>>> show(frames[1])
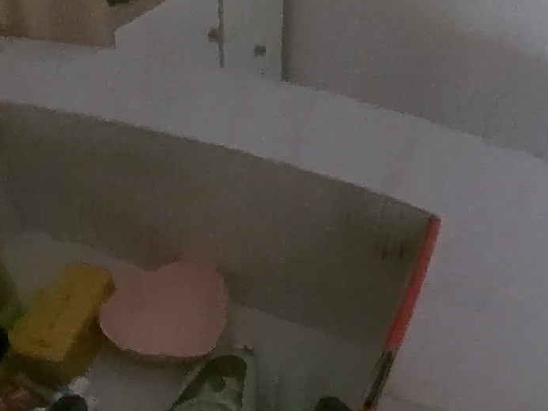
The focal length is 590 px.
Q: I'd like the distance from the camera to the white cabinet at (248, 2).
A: 94.0cm
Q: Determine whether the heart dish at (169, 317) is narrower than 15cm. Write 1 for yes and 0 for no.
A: 1
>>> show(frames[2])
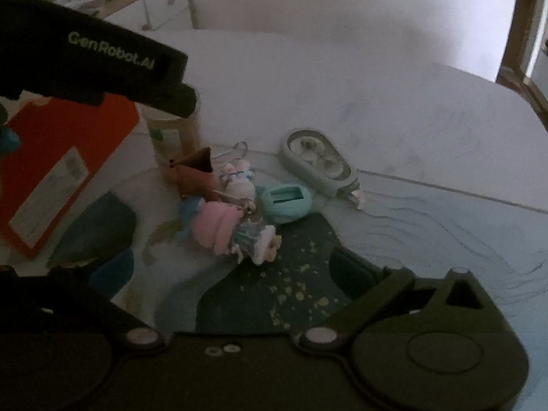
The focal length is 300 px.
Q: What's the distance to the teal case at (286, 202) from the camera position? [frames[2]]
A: 21.1cm
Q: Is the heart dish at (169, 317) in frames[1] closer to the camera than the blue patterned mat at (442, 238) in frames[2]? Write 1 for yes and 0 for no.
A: 0
